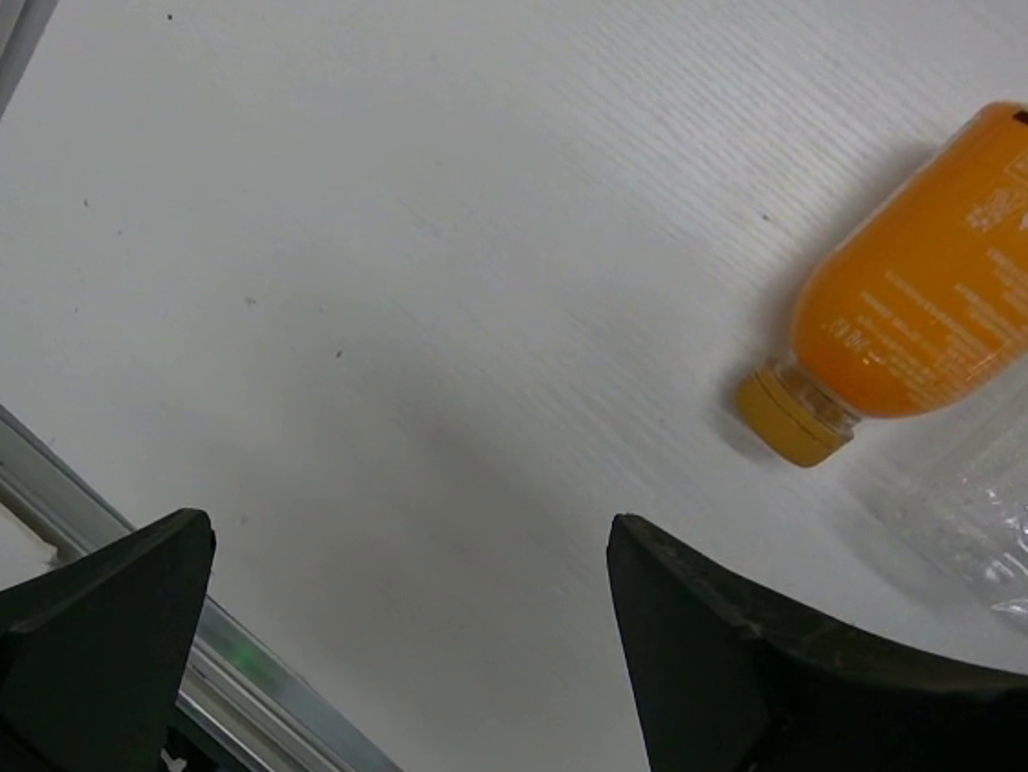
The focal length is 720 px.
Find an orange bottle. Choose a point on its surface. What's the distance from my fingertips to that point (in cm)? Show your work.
Where the fingertips would meet: at (405, 528), depth ≈ 14.9 cm
Orange bottle: at (929, 292), depth ≈ 20.7 cm
Ahead = object depth − fingertip depth = 20.7 − 14.9 = 5.8 cm
Right of the fingertips ≈ 15.0 cm
Down from the fingertips ≈ -6.2 cm
Total distance = √(ahead² + right² + down²) = √(5.8² + 15.0² + (-6.2)²) = 17.2 cm
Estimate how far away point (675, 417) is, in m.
0.292
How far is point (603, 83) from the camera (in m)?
0.274
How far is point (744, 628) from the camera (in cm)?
8.7
